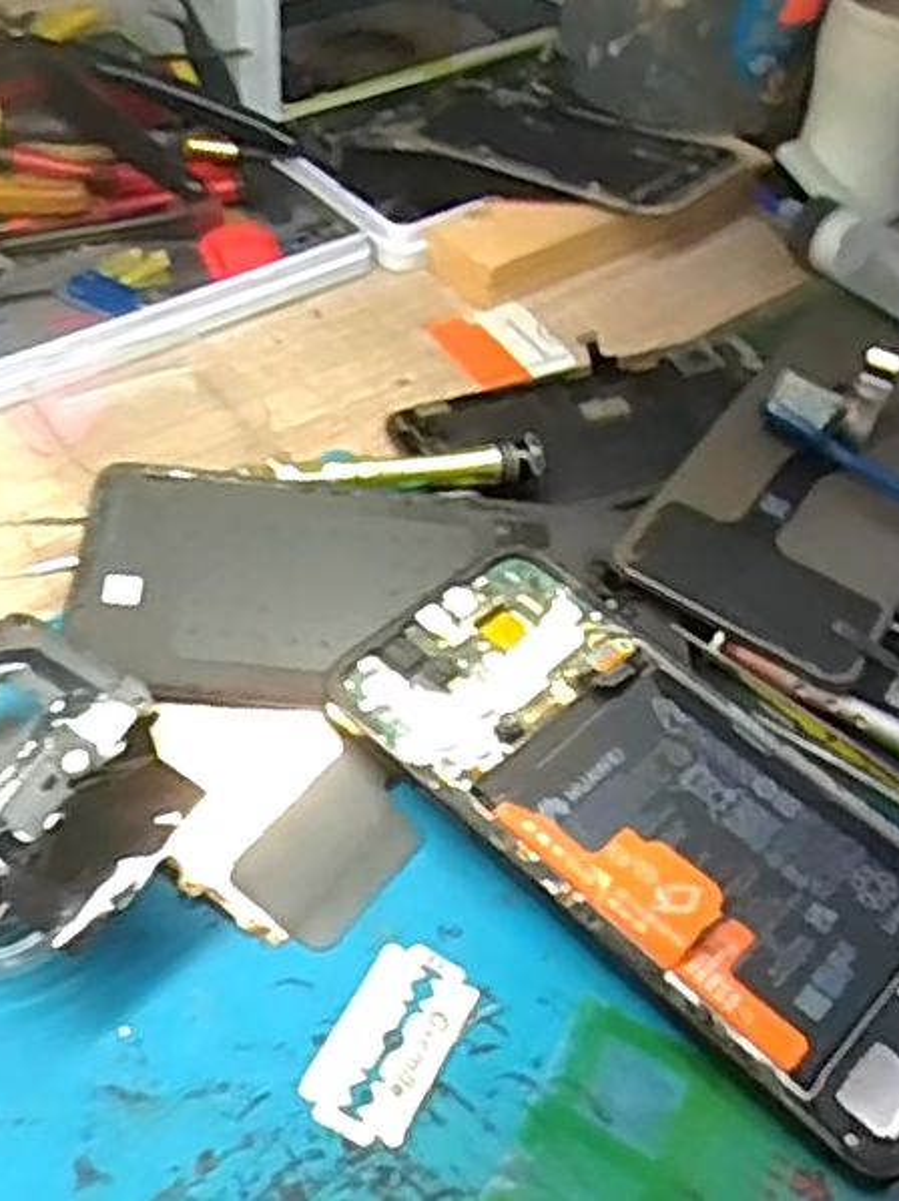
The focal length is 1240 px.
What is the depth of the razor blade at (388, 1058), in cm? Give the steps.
Edge pixels: (443, 955), (336, 1135)
True size ≈ 4.3 cm
Size in pixels = √((443 - 336)² + (1135 - 955)²) = 209 px
Distance from the camera = focal length × true size / size in pixels = 1240 × 4.3 / 209 = 25.5 cm
